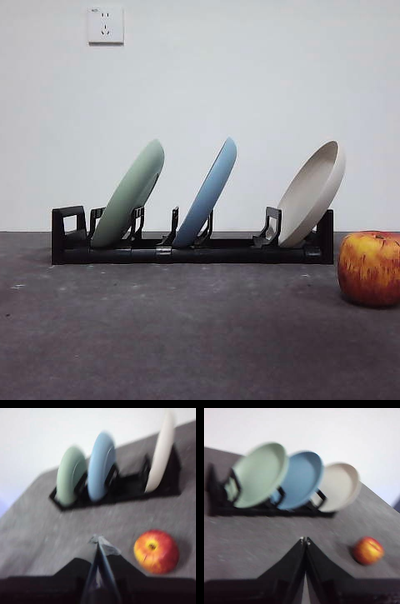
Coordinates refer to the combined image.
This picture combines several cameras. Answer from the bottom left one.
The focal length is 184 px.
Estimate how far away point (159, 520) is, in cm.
41.5
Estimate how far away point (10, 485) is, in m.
1.291
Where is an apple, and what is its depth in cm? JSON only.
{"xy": [156, 551], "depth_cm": 29.5}
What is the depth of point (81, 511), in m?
0.603
